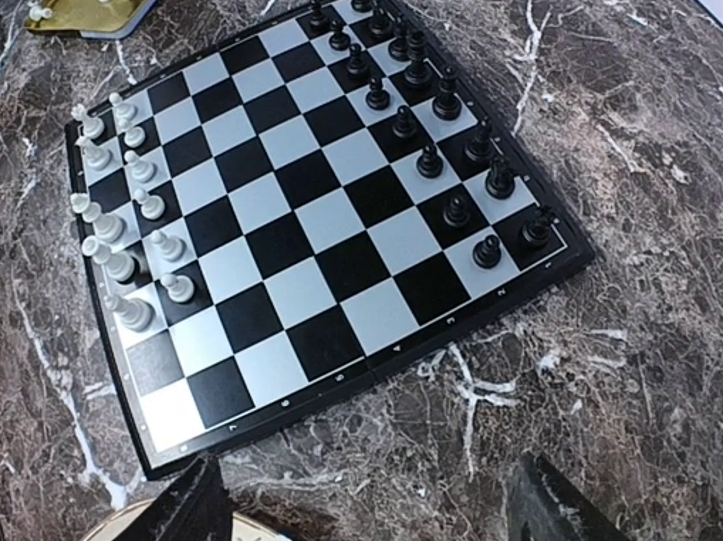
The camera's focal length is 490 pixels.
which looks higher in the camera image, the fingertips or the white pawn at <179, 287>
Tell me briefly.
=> In the camera image, the white pawn at <179, 287> appears higher than the fingertips.
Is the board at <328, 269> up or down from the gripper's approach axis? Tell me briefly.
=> Move down.
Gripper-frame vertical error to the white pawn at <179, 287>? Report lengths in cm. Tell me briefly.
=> Move the gripper 5 cm down.
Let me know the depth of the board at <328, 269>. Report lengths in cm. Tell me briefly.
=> The board appears at a camera distance of 27 cm.
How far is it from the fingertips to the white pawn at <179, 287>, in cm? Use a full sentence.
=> From the end effector fingertips to the white pawn at <179, 287> it is 20 cm.
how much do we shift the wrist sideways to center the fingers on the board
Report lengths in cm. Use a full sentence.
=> The lateral shift required before the jaws line up with the board is 2 cm to the left.
